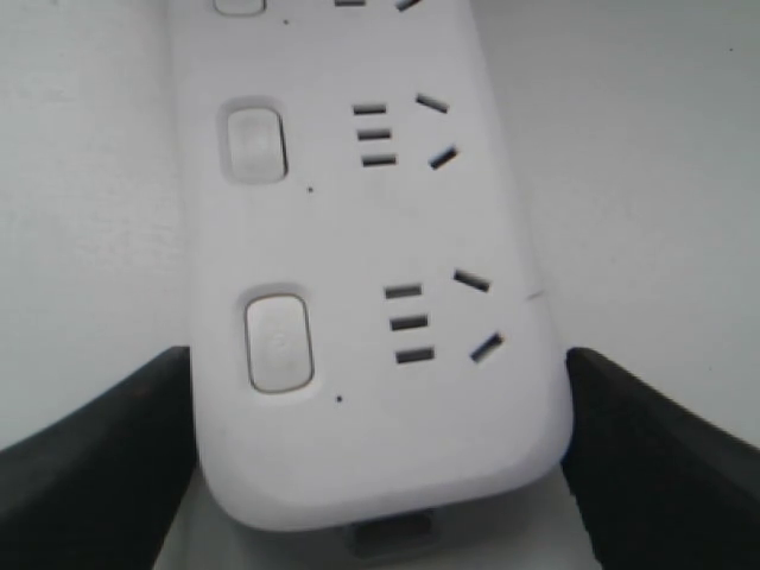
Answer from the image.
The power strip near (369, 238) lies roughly 3.7 centimetres from the fingertips.
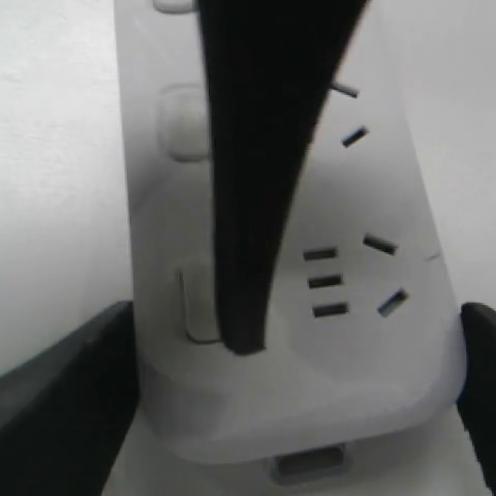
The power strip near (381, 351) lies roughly 2.3 centimetres from the fingertips.
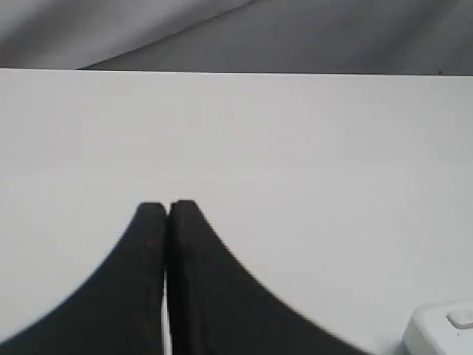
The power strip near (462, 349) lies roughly 25.3 centimetres from the fingertips.
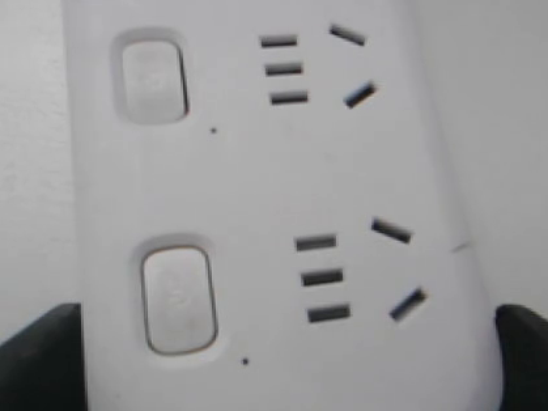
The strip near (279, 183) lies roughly 3.8 centimetres from the fingertips.
